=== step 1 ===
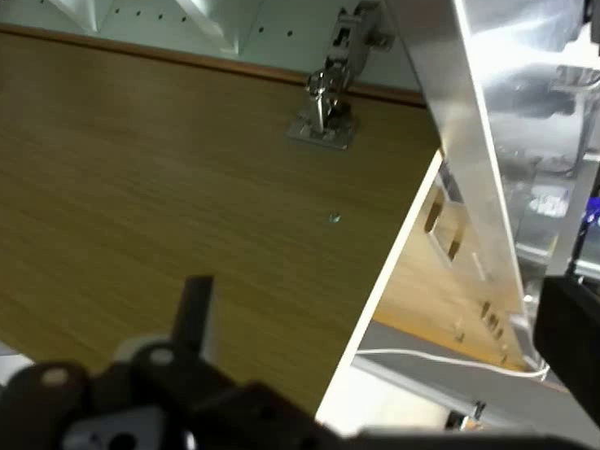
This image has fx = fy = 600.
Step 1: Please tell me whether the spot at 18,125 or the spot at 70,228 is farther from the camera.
The spot at 18,125 sits farther back.

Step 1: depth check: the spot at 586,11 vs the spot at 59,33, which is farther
the spot at 59,33

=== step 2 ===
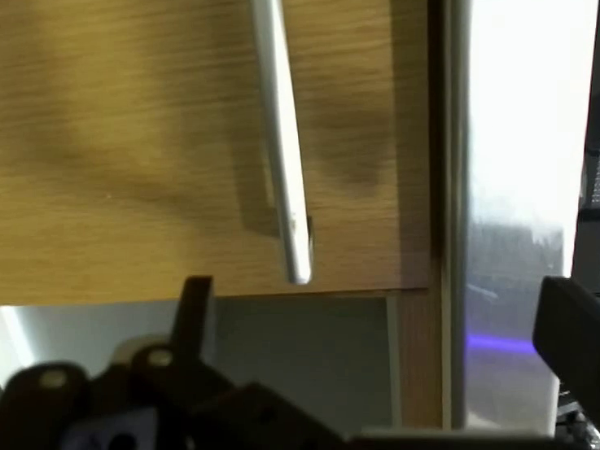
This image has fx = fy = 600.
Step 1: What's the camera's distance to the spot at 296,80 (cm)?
I'd say 52.3 cm.

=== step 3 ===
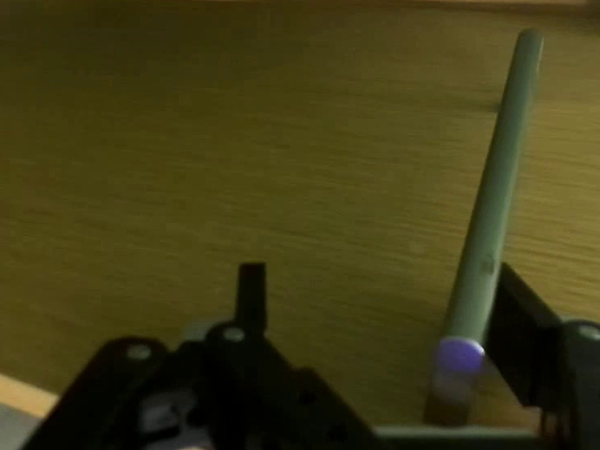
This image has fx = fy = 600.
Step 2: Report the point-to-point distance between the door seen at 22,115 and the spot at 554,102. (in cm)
Straight line: 18.7 cm.

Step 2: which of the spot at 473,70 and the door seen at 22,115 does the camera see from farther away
The farther one is the door seen at 22,115.

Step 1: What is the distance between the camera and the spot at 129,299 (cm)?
It's roughly 45.9 cm from the lens.

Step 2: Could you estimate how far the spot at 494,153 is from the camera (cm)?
Looks like 19.1 cm.

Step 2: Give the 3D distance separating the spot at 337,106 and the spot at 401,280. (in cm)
Roughly 7.7 cm.

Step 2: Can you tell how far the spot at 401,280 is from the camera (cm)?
About 24.6 cm from the camera.

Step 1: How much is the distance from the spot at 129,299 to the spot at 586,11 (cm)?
I'd say 45.4 cm.

